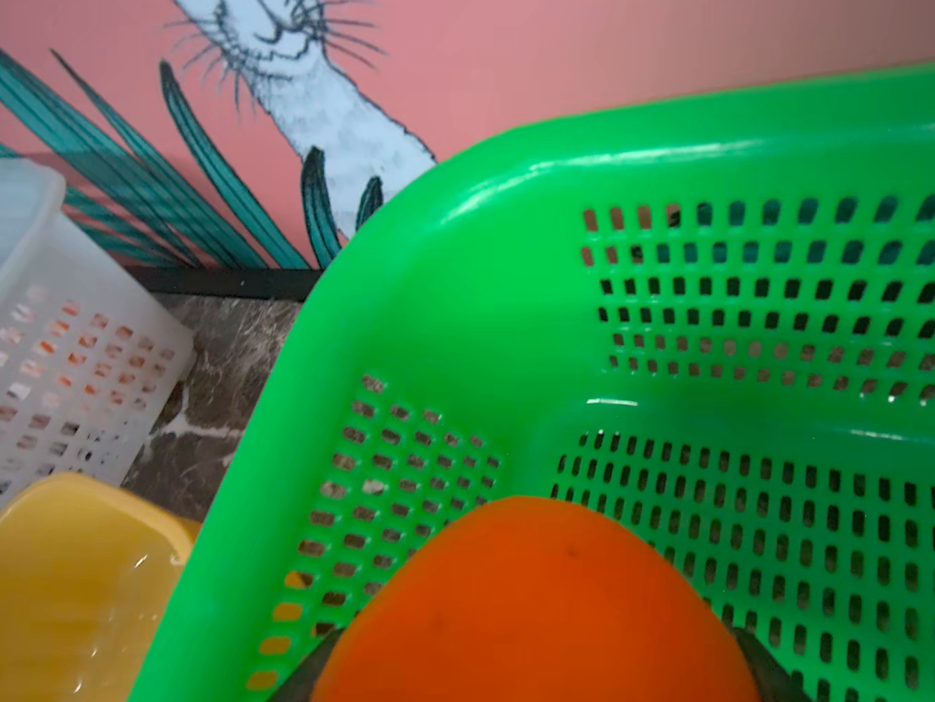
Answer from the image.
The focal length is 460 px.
Suppose someone pokes the green basket at pixel (807, 323) so it slides right in the picture; does it go toward the centre or away from the centre of the frame?
away from the centre
If the white basket at pixel (38, 392) were pushed sideways toward the image's nearest edge, would it go left or right?
left
